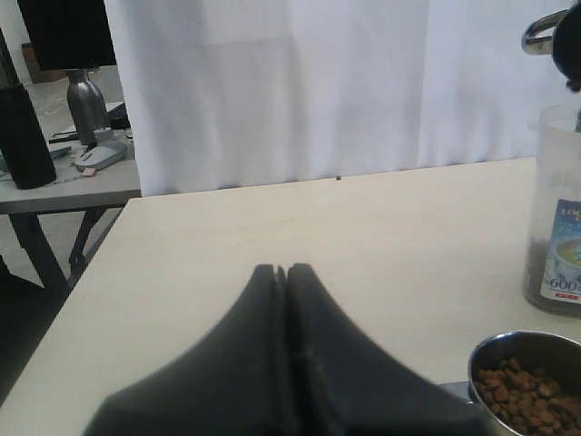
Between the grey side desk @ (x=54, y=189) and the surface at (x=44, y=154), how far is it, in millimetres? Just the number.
72
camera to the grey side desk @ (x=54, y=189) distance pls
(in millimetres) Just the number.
818
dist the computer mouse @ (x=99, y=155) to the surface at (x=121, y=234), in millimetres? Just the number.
383
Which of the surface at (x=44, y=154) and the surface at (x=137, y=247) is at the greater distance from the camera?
surface at (x=44, y=154)
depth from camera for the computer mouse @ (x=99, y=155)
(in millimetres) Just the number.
919
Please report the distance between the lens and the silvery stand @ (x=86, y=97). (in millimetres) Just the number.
976
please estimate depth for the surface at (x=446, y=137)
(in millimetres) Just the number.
672
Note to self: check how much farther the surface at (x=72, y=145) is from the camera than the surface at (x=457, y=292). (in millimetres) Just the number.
599
